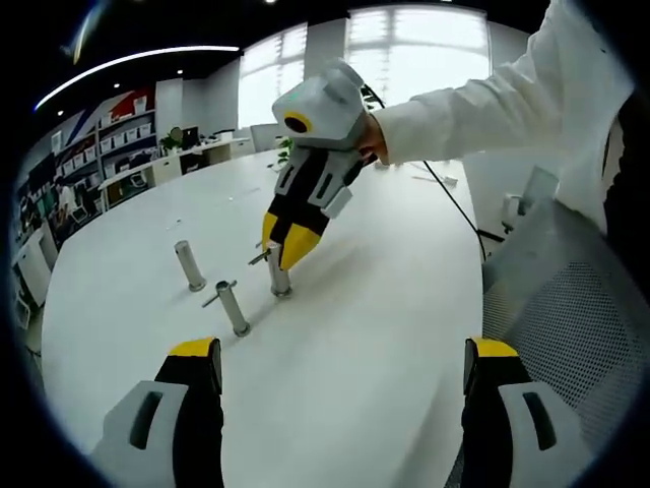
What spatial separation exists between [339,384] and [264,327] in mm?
95

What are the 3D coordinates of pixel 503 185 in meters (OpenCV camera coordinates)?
(1.755, -0.661, 1.732)

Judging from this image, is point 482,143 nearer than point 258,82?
Yes

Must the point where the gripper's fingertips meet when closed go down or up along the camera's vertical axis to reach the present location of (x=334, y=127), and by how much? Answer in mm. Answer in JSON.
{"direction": "up", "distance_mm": 157}

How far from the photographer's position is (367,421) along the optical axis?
12.7 centimetres

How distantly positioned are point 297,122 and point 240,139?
10.717 feet

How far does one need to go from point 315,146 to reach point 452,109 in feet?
0.536

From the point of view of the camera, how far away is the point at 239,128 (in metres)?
3.471

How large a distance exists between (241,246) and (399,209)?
1.128ft

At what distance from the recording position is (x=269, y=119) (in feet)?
9.999

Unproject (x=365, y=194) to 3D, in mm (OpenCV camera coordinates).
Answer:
(68, -138, 549)

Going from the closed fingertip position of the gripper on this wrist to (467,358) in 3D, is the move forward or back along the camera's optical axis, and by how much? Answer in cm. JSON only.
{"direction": "back", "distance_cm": 2.5}

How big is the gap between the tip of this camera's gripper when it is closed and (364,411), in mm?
77

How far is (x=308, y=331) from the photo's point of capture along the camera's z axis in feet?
0.661

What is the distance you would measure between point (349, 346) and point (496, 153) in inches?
95.81

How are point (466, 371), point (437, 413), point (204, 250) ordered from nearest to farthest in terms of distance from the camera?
point (466, 371) < point (437, 413) < point (204, 250)

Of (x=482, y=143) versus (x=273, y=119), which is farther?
(x=273, y=119)

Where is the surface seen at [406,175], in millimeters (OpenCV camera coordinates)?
(266, -283, 783)

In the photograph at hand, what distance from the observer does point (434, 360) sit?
17.3 cm

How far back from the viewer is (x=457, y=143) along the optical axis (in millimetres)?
205

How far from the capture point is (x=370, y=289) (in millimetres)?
258

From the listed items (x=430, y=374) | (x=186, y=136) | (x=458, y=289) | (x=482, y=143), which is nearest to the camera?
(x=430, y=374)

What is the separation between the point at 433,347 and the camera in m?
0.186

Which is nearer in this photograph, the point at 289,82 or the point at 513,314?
the point at 513,314

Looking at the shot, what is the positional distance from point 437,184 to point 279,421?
0.818 m

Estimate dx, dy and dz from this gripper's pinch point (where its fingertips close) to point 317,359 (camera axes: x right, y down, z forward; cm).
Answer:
(-2.3, 4.3, 6.1)

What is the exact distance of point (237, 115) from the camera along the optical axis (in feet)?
10.976
